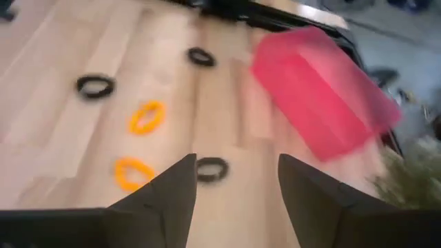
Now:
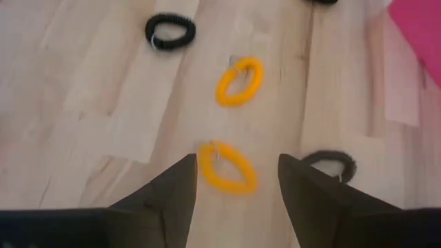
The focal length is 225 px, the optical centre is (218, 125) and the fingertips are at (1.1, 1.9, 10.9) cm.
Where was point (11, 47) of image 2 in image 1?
out of view
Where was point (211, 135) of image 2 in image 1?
[124, 154]
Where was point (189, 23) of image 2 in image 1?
[110, 80]
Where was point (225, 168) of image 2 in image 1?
[135, 176]
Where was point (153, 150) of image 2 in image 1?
[79, 168]
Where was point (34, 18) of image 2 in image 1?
out of view
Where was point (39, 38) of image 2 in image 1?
out of view
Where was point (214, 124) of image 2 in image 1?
[127, 147]
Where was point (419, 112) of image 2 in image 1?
[272, 131]
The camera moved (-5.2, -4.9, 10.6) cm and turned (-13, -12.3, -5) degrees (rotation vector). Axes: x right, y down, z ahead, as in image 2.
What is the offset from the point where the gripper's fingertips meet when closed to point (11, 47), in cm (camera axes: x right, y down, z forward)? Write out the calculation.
Same point in image 1: out of view, so can't triangulate
Depth by eye ≈ 21.8 cm
Right of the camera ≈ -20.3 cm
Down from the camera ≈ -7.6 cm
Offset = (right, down, depth) − fingertips = (-20.3, -7.6, 21.8) − (1.1, 1.9, 10.9) = (-21.4, -9.5, 10.9) cm
Between the fingers? no
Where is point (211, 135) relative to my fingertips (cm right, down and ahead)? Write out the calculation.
Same point in image 1: (124, 154)
Lens distortion: small
Without the rotation = (124, 154) rotated by (13, 12.3, 5) degrees = (177, 97)
Shift in y = 97 − 135 = -38 px
Pixels from centre = 97 − 125 = -28 px
Depth = (focal length × move down − pixels from centre × move ahead) / shift = (225 × (-4.9) − (-28) × 10.6) / (-38) = (-1102.5 − (-296.8)) / (-38) = -805.7 / (-38) = 21.2 cm
Right of the camera = (x − centre x) × depth / focal length = (211 − 218) × 21.2 / 225 = -0.7 cm
Down from the camera = (y − centre y) × depth / focal length = (135 − 125) × 21.2 / 225 = 0.9 cm
Offset = (right, down, depth) − fingertips = (-0.7, 0.9, 21.2) − (1.1, 1.9, 10.9) = (-1.8, -1.0, 10.3) cm
Between the fingers? no
